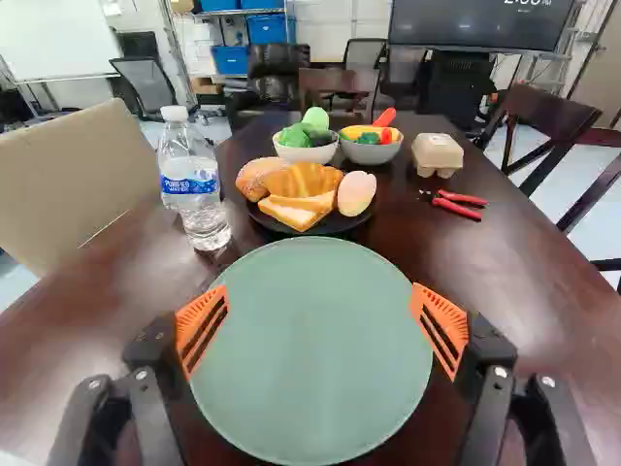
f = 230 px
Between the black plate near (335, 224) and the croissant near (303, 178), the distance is 9.4cm.
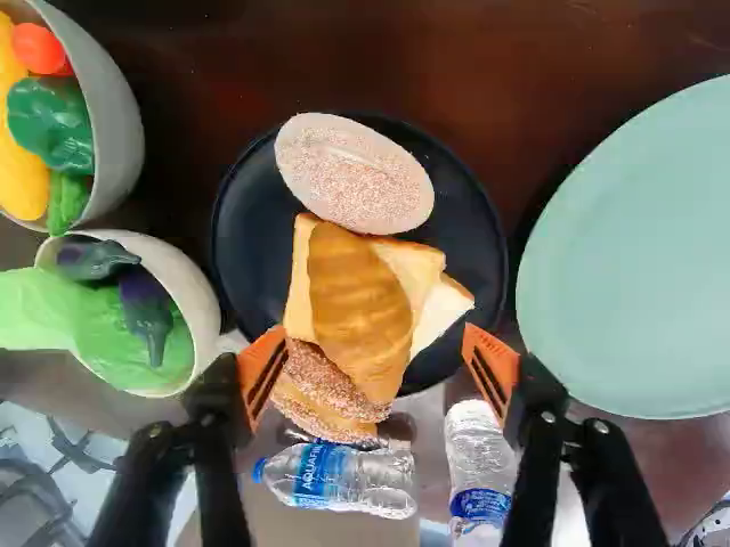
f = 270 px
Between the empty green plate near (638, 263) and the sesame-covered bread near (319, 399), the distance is 26.2cm.
